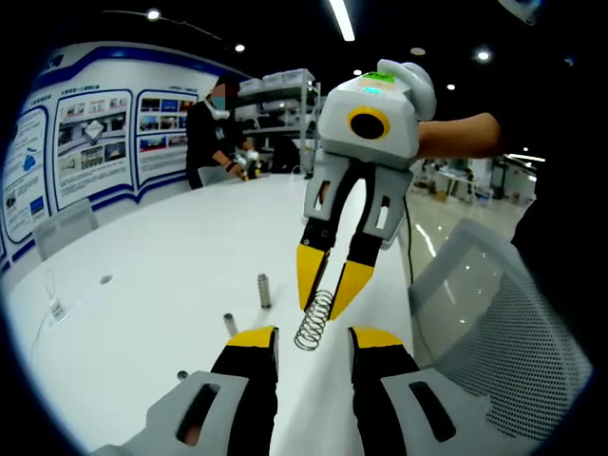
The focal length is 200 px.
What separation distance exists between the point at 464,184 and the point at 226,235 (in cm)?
574.7

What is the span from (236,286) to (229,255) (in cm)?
11.9

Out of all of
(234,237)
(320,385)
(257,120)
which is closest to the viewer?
(320,385)

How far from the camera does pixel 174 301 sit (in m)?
0.268

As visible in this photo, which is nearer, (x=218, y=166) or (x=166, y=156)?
(x=218, y=166)

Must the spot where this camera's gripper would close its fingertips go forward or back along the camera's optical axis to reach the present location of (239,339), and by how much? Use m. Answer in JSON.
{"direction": "back", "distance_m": 0.032}

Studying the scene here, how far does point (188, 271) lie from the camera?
35.2 cm

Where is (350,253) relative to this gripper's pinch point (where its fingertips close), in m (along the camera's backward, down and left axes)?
(-0.026, -0.044, -0.025)

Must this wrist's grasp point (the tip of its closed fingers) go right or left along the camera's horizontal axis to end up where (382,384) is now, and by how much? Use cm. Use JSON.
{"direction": "right", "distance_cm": 2.2}

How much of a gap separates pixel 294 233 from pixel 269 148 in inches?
100.87

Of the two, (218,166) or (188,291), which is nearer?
(188,291)

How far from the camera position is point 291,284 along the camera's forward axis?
34.2 cm

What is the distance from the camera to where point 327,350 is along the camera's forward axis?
0.219 meters

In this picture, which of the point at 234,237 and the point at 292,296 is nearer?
the point at 292,296

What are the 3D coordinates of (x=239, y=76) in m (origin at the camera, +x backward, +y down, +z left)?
(-2.467, -2.618, 1.182)

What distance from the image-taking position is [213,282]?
0.330m

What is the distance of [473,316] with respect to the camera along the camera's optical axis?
7.16 inches

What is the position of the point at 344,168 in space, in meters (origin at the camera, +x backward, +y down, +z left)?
(-0.157, -0.052, -0.028)

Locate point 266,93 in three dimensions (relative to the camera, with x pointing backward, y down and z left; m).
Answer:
(-2.079, -1.774, 0.561)

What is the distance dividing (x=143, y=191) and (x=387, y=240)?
2401 millimetres

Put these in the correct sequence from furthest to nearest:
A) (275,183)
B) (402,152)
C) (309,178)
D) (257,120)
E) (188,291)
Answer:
(257,120) → (309,178) → (275,183) → (188,291) → (402,152)

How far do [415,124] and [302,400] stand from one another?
0.862 feet

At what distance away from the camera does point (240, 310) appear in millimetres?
275

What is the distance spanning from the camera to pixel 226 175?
1.449m

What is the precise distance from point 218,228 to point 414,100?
582mm

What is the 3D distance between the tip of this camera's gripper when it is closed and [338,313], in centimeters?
2.6

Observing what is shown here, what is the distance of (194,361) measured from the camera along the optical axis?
0.179m
